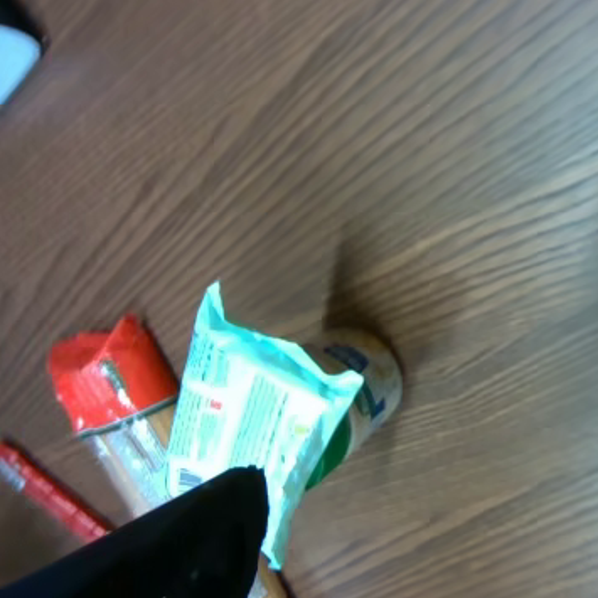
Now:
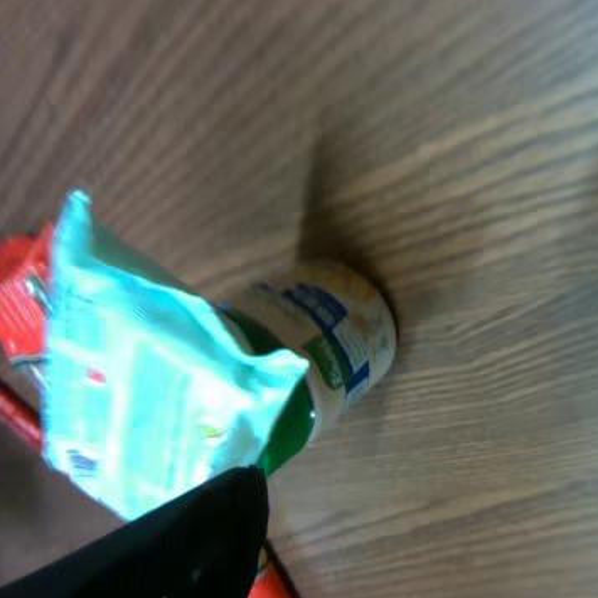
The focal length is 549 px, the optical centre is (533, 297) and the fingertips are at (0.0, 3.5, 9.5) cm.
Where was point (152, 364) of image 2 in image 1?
[262, 389]
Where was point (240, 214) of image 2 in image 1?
[279, 299]
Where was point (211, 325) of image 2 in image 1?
[301, 360]
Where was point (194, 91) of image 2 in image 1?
[248, 214]
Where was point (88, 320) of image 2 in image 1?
[219, 364]
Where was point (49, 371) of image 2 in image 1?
[180, 405]
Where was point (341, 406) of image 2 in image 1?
[367, 430]
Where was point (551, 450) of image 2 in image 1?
[522, 458]
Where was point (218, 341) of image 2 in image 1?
[307, 369]
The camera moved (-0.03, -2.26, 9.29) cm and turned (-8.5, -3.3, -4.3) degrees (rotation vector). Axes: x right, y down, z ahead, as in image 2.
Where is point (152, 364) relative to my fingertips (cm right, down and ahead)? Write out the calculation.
Same point in image 1: (262, 389)
Lens distortion: small
With the camera's turn undone = (262, 389) rotated by (8.5, 3.3, 4.3) degrees = (300, 287)
Shift in x = 300 - 152 = 148 px
Pixels from centre = 300 - 533 = -233 px
Depth = (focal length * move right - pixels from centre * move ahead) / shift = (549 * (-0.03) - (-233) * 9.29) / 148 = (-16.47 - (-2164.57)) / 148 = 2148.1 / 148 = 14.5 cm
Right of the camera = (x - centre x) * depth / focal length = (152 - 533) * 14.5 / 549 = -10.1 cm
Down from the camera = (y - centre y) * depth / focal length = (364 - 297) * 14.5 / 549 = 1.8 cm
From the fingertips = (right, down, depth) - fingertips = (-10.1, 1.8, 14.5) - (0.0, 3.5, 9.5) = (-10.1, -1.7, 5.0) cm
Is that point where the fingertips would close? no
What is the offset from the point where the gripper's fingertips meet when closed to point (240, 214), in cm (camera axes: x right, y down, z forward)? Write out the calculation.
Same point in image 1: (279, 299)
Lens distortion: small
With the camera's turn undone = (279, 299) rotated by (8.5, 3.3, 4.3) degrees = (317, 200)
Shift in x = 317 - 240 = 77 px
Pixels from centre = 317 - 533 = -216 px
Depth = (focal length * move right - pixels from centre * move ahead) / shift = (549 * (-0.03) - (-216) * 9.29) / 77 = (-16.47 - (-2006.64)) / 77 = 1990.17 / 77 = 25.8 cm
Right of the camera = (x - centre x) * depth / focal length = (240 - 533) * 25.8 / 549 = -13.8 cm
Down from the camera = (y - centre y) * depth / focal length = (214 - 297) * 25.8 / 549 = -3.9 cm
From the fingertips = (right, down, depth) - fingertips = (-13.8, -3.9, 25.8) - (0.0, 3.5, 9.5) = (-13.8, -7.4, 16.3) cm
Is that point where the fingertips would close? no
